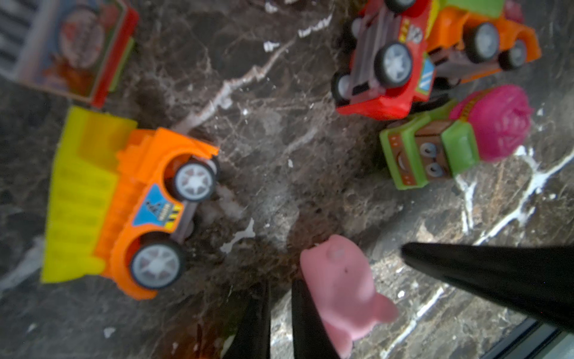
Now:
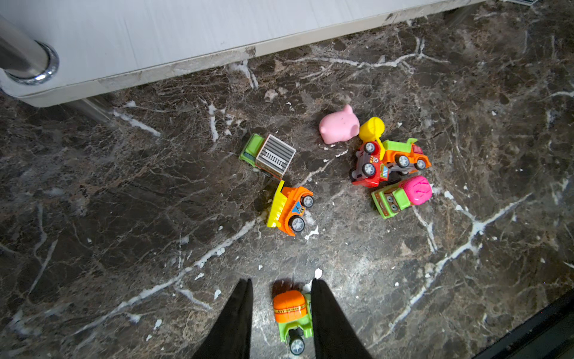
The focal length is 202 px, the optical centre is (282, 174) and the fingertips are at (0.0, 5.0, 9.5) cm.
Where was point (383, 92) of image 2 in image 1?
out of view
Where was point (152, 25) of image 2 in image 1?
out of view
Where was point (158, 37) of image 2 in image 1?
out of view
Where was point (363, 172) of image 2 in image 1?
[377, 75]
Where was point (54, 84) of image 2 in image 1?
out of view
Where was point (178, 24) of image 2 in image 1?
out of view
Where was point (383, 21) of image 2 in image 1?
out of view
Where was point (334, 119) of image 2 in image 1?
out of view
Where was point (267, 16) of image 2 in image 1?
out of view
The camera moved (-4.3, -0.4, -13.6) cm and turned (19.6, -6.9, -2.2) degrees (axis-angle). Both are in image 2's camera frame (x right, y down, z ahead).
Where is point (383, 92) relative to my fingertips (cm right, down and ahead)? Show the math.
Match in image 1: out of view, so can't triangulate
Estimated depth ≈ 25.5 cm
Right of the camera ≈ 12.8 cm
Down from the camera ≈ -9.7 cm
Offset = (right, down, depth) - fingertips = (12.8, -9.7, 25.5) - (0.0, 5.0, 9.5) = (12.8, -14.7, 16.0) cm
Is that point where the fingertips would close? no
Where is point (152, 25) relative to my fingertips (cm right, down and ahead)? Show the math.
Match in image 1: out of view, so can't triangulate
Estimated depth ≈ 15.3 cm
Right of the camera ≈ -9.8 cm
Down from the camera ≈ -10.6 cm
Offset = (right, down, depth) - fingertips = (-9.8, -10.6, 15.3) - (0.0, 5.0, 9.5) = (-9.8, -15.6, 5.8) cm
Is that point where the fingertips would close? no
